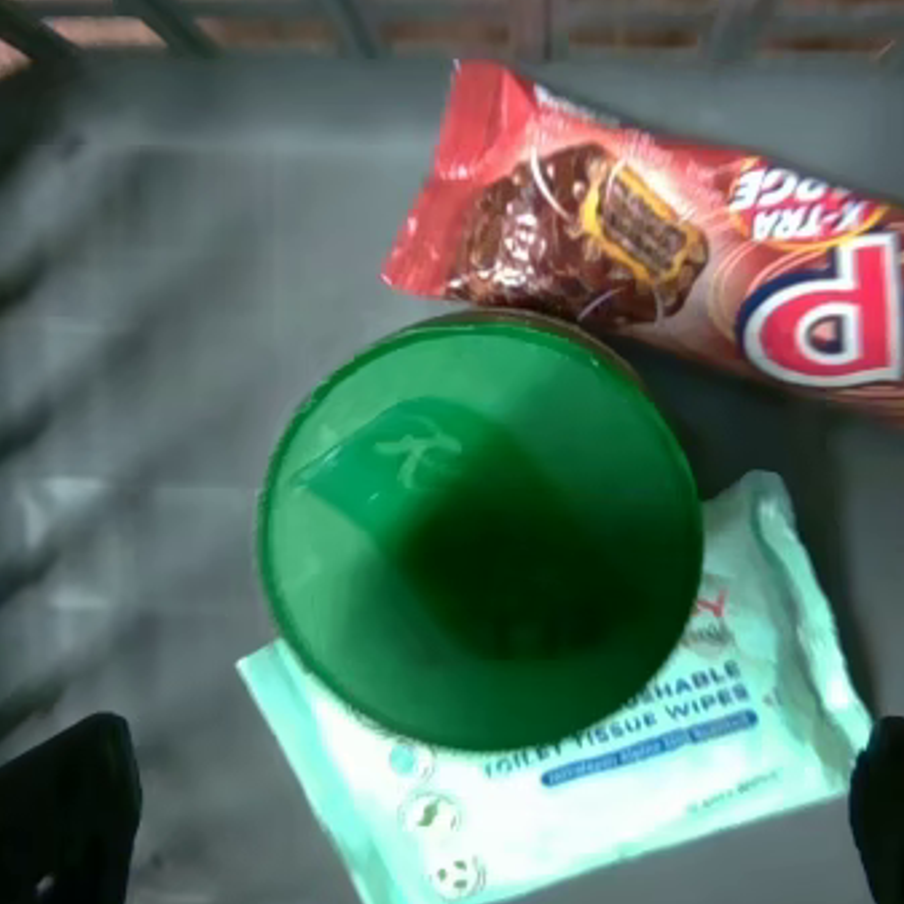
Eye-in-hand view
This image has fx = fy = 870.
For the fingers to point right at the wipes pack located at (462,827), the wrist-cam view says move down.
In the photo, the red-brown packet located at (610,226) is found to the right of the gripper.
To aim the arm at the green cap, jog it 0 centimetres left and 1 centimetre up.
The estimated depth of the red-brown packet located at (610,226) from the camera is 18 centimetres.
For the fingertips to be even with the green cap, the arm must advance 4 centimetres.
